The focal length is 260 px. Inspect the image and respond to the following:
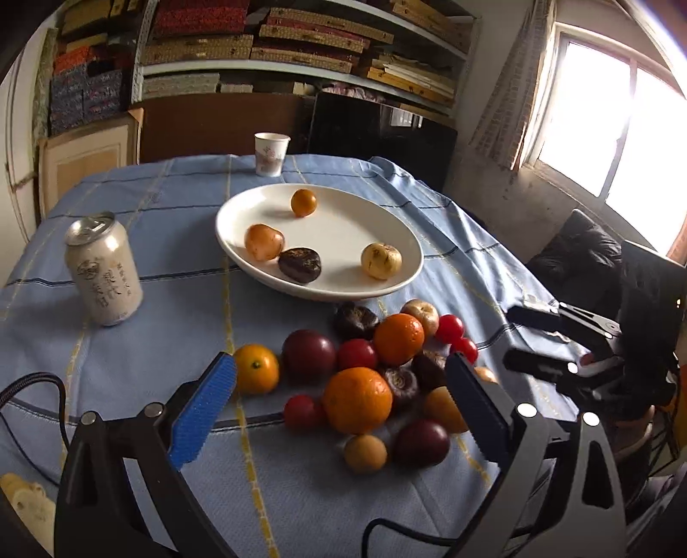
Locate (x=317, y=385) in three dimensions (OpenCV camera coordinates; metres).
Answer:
(-0.018, 0.079, 0.193)

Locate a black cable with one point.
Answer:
(44,376)

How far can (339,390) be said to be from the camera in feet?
0.51

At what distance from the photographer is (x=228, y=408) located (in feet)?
0.53

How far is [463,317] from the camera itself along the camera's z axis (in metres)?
0.29

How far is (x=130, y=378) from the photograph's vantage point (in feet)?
0.49

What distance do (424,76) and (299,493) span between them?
1.80 m

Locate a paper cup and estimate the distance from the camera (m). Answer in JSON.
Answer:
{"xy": [271, 154], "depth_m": 0.466}

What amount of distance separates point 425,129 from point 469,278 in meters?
1.36

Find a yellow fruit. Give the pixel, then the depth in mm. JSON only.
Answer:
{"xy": [381, 261], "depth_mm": 272}

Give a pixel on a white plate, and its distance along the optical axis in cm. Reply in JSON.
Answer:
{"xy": [344, 232], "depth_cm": 37.2}

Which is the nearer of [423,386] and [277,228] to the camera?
[423,386]

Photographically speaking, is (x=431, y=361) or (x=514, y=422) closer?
(x=514, y=422)

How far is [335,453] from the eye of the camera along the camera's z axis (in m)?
0.15

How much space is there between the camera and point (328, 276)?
289mm

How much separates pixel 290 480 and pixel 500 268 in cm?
45.0

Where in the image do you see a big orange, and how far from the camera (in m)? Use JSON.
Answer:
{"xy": [357, 399], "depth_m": 0.151}

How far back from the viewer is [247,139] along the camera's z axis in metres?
1.10

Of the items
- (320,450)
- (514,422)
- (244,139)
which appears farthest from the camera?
(244,139)

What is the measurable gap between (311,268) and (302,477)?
182 millimetres

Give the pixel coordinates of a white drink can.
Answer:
(103, 275)

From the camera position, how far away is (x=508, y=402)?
69 mm

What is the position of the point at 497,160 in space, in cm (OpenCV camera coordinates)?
(91.1, -71.1, 121.2)
